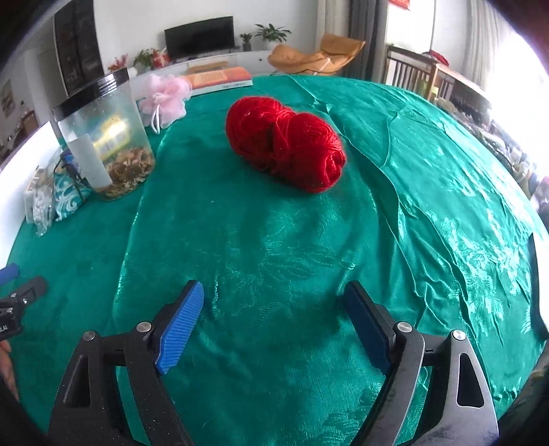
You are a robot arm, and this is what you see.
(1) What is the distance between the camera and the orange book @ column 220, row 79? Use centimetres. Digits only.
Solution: 35.5
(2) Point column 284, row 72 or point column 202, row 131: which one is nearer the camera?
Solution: point column 202, row 131
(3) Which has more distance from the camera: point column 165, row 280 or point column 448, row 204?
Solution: point column 448, row 204
